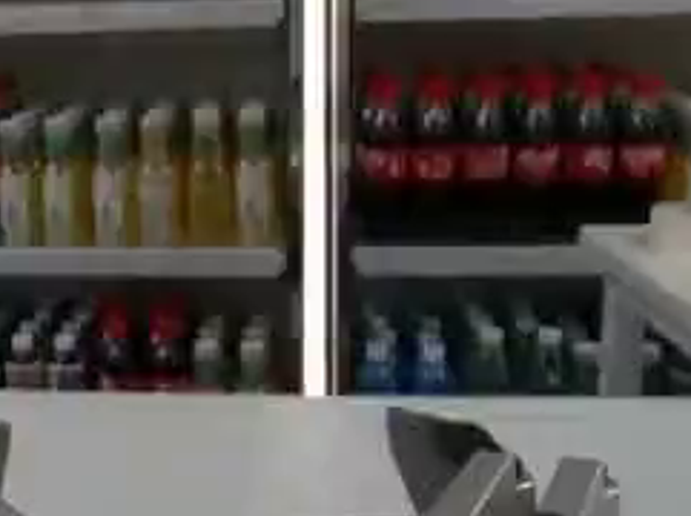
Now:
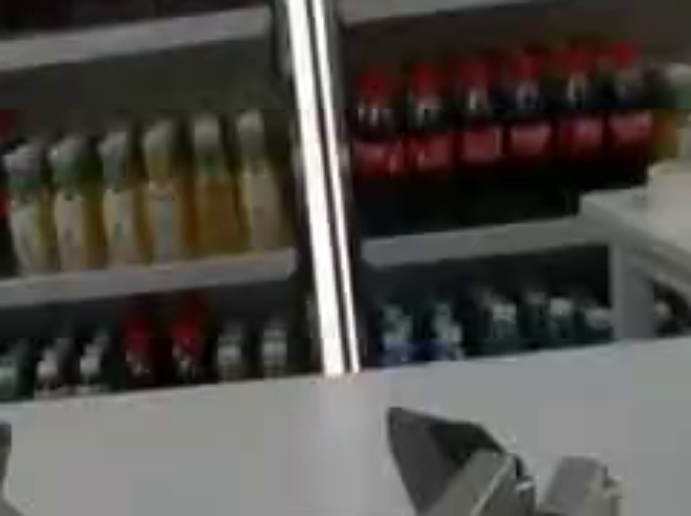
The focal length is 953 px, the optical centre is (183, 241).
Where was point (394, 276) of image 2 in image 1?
[382, 285]
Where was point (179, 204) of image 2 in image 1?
[172, 190]
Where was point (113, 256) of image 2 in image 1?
[99, 235]
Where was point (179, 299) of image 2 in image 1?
[162, 286]
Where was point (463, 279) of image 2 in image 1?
[452, 295]
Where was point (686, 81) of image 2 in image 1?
out of view
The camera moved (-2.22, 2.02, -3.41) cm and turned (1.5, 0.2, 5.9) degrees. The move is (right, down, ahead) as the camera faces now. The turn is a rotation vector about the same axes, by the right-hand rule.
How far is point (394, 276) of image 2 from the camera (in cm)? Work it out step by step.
Same point in image 1: (382, 285)
Lens distortion: small
Corrected for the turn = (382, 285) rotated by (-1.5, -0.2, -5.9) degrees = (384, 289)
Shift in y = 289 - 276 = 13 px
Pixels from centre = 289 - 241 = 48 px
Depth = (focal length × move down - pixels from centre × move ahead) / shift = (953 × 2.02 - 48 × (-3.41)) / 13 = (1925.06 - (-163.68)) / 13 = 2088.74 / 13 = 160.7 cm
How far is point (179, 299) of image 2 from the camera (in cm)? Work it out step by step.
Same point in image 1: (162, 286)
Lens distortion: small
Corrected for the turn = (162, 286) rotated by (-1.5, -0.2, -5.9) degrees = (165, 313)
Shift in x = 165 - 179 = -14 px
Pixels from centre = 165 - 183 = -18 px
Depth = (focal length × move right - pixels from centre × move ahead) / shift = (953 × (-2.22) - (-18) × (-3.41)) / (-14) = (-2115.66 - 61.38) / (-14) = -2177.04 / (-14) = 155.5 cm
